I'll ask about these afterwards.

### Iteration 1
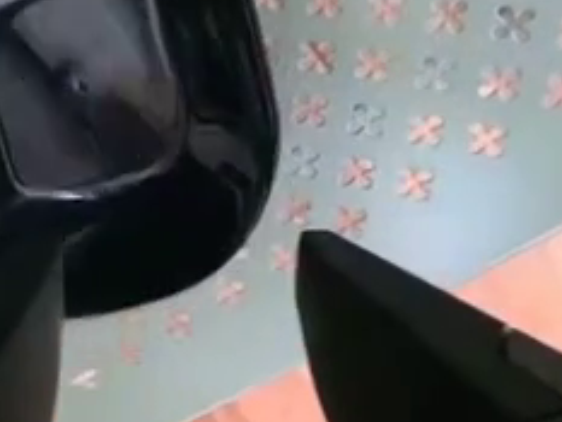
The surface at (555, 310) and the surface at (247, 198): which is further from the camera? surface at (555, 310)

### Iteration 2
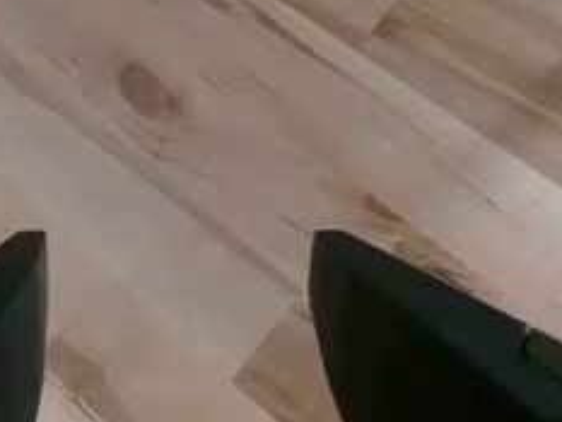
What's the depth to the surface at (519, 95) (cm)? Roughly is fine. 32

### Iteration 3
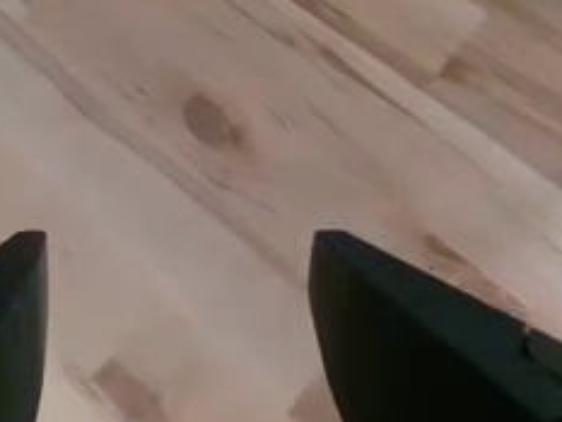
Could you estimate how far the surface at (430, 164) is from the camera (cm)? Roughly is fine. 33
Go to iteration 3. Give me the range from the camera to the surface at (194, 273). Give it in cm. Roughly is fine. 32
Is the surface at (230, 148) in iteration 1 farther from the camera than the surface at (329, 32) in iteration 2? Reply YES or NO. NO
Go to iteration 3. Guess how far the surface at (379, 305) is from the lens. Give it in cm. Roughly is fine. 9
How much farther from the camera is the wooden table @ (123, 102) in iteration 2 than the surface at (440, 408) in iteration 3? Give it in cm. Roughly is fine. 24
